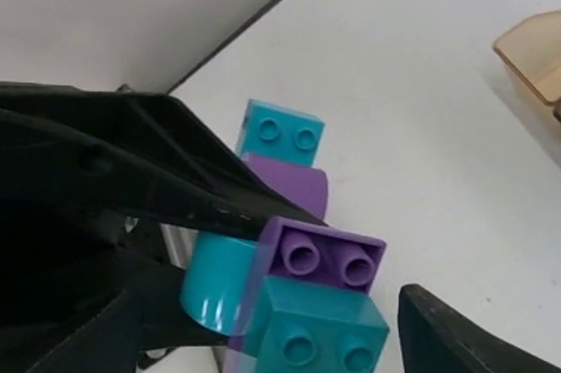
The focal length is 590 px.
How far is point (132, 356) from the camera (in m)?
0.14
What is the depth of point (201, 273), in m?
0.18
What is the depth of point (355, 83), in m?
0.60
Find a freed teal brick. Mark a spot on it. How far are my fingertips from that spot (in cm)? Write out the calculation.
Where the fingertips would meet: pixel (268, 299), depth ~ 14.9 cm
Freed teal brick: pixel (275, 131), depth ~ 23.1 cm
Forward = object depth - fingertip depth = 23.1 - 14.9 = 8.2 cm
Right of the fingertips ~ 0.0 cm
Down from the fingertips ~ -5.6 cm
Total distance = sqrt(forward**2 + right**2 + down**2) = sqrt(8.2**2 + 0.0**2 + (-5.6)**2) = 9.9 cm
